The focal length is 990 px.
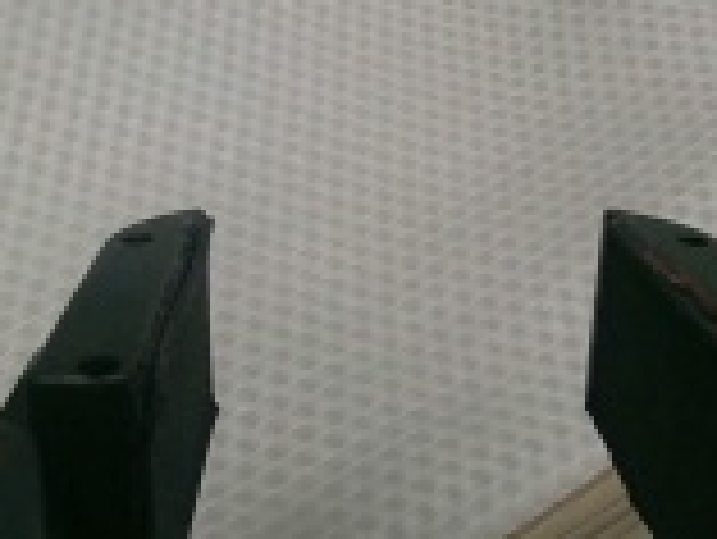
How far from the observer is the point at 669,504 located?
0.087 m

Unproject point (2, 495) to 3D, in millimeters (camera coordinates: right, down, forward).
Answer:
(-24, 15, 66)

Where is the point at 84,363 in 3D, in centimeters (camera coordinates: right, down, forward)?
(-2.1, 0.7, 7.5)

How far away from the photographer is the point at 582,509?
14.9 cm

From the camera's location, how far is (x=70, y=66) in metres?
0.181

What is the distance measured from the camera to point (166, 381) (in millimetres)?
81

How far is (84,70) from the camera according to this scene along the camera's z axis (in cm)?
18.2

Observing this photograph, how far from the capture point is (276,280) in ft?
0.543

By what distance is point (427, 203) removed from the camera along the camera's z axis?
0.590ft

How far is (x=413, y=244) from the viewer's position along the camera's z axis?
0.174 meters

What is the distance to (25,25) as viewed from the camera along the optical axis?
0.601ft

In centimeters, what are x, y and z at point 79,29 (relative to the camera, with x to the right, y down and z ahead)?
(-5.4, -4.6, 18.6)
